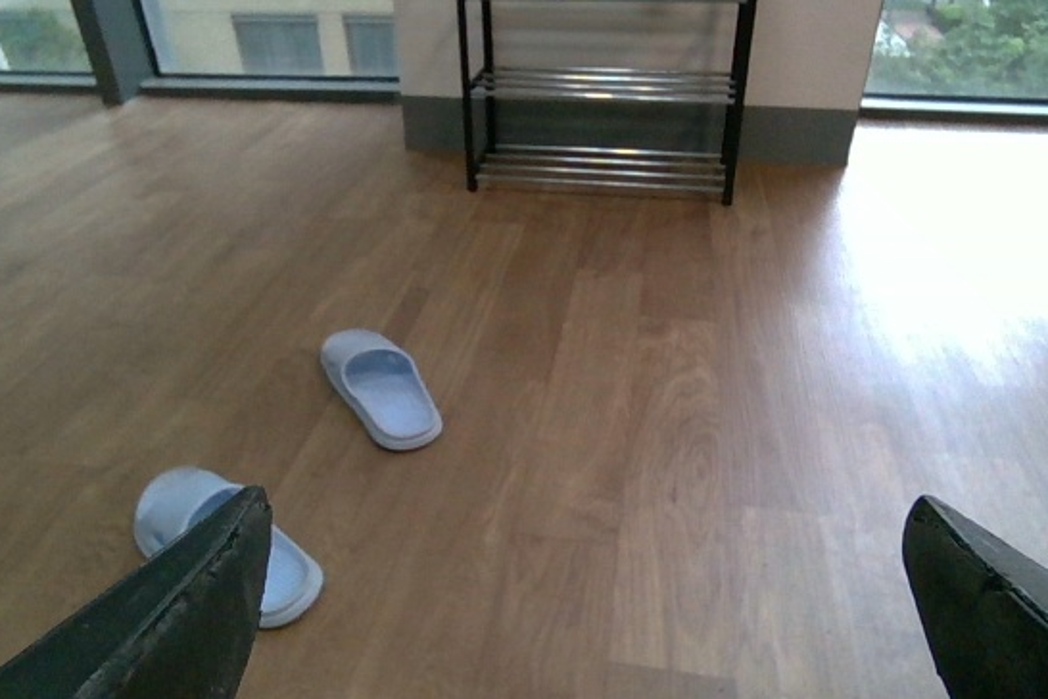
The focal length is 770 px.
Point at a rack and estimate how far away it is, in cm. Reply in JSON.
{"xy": [561, 166], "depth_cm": 160.4}
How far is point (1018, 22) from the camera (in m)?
1.655
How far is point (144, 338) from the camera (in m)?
1.104
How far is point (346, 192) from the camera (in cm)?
156.3
